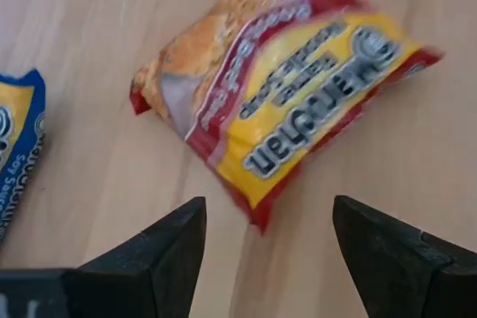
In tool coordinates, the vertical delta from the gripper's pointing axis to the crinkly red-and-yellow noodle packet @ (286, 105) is 3.4 centimeters up.
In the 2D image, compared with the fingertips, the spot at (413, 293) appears lower.
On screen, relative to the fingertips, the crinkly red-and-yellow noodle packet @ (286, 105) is higher.
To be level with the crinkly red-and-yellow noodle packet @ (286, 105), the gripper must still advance 4.3 centimeters.
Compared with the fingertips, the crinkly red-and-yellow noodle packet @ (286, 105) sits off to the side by 1.0 centimeters to the right.
